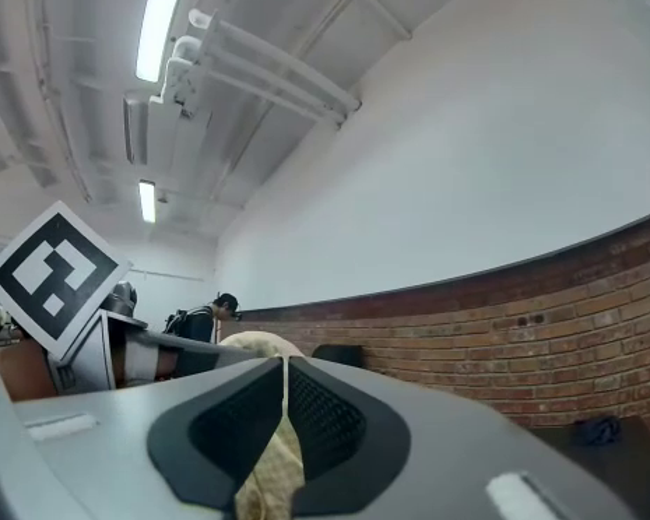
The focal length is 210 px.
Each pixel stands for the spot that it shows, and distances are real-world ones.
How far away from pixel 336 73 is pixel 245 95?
87.7 centimetres

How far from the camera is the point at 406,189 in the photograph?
43.59 inches

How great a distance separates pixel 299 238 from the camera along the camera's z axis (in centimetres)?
182.8

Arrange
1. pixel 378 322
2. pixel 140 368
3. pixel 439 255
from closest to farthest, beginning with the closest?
pixel 140 368
pixel 439 255
pixel 378 322

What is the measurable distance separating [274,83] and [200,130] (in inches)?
29.09

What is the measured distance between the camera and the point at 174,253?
3.610 m

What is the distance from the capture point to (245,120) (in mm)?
1870

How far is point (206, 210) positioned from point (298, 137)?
2242 mm

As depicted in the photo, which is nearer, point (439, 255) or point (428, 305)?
point (439, 255)

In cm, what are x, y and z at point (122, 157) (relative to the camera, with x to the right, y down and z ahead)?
(-285.3, -150.7, 199.1)

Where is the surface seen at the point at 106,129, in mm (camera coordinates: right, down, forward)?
(-2686, -1694, 1526)

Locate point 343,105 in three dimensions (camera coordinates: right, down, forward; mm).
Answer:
(190, -1269, 1524)

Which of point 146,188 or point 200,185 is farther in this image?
point 200,185

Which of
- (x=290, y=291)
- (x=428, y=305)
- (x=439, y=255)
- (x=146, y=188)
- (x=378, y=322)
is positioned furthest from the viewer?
(x=146, y=188)

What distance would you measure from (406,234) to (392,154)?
1.667 ft

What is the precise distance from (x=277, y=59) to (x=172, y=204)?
3.125 metres

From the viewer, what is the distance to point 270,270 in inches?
85.22

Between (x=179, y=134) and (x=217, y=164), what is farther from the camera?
(x=217, y=164)

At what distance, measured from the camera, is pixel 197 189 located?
2779 mm

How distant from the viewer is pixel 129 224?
3.118 m

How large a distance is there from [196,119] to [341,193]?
1.331m

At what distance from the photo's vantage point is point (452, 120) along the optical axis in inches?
35.97

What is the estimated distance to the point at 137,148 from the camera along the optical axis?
1406 millimetres
